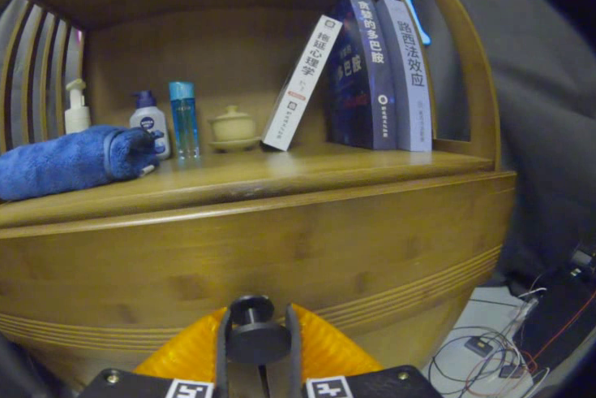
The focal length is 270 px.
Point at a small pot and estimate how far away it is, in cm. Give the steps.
Location: (233, 128)
Endpoints: (210, 126), (253, 120)
Apparent size = sqrt((253 - 210)^2 + (126 - 120)^2) = 43 px
True size ≈ 6.5 cm
Depth = focal length * true size / apparent size = 270 * 6.5 / 43 = 40.8 cm
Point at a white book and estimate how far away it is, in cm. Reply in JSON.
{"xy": [280, 126], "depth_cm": 32.3}
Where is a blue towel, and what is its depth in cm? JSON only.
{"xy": [104, 154], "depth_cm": 19.0}
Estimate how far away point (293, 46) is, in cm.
43.5
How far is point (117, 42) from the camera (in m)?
0.366
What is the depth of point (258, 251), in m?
0.157
